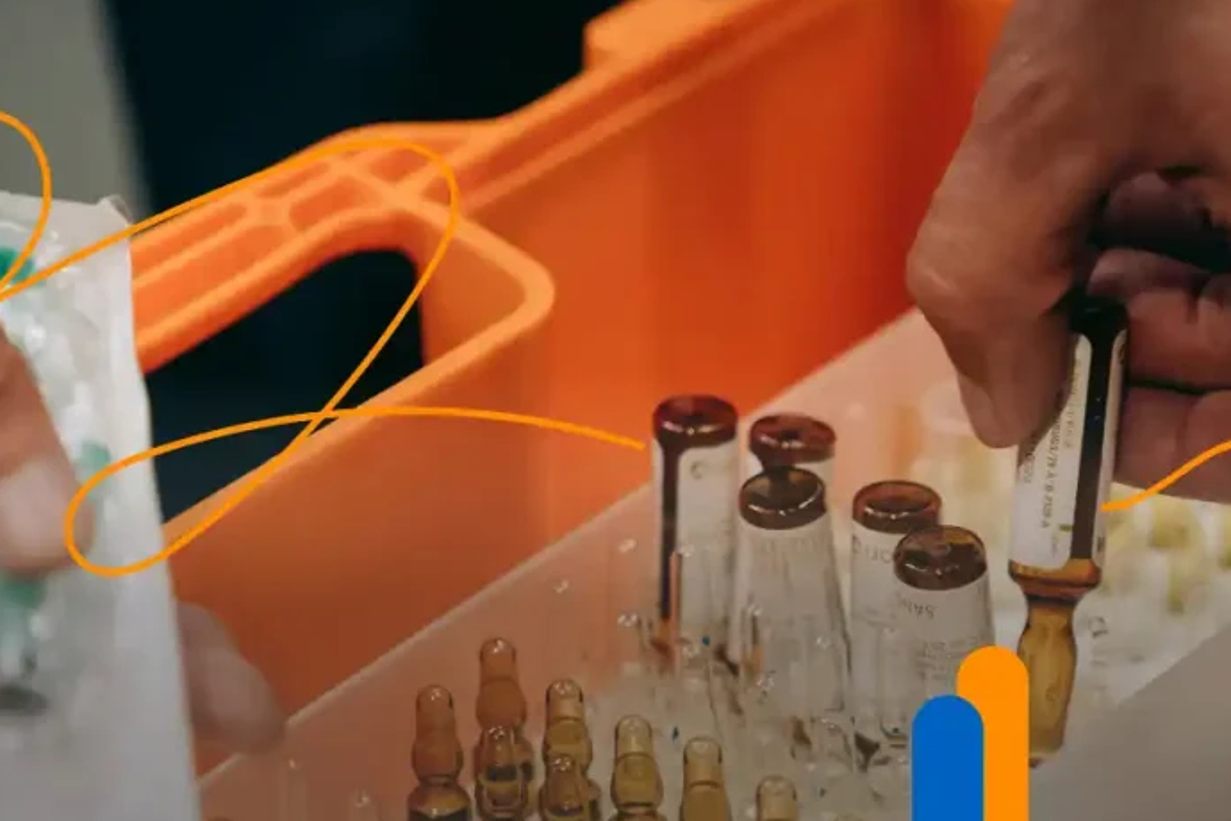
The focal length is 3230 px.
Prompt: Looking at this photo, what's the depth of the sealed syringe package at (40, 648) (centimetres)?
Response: 48.0 centimetres

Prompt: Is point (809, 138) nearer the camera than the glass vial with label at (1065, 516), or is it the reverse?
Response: the glass vial with label at (1065, 516)

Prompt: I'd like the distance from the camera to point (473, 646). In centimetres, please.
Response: 62.0 centimetres

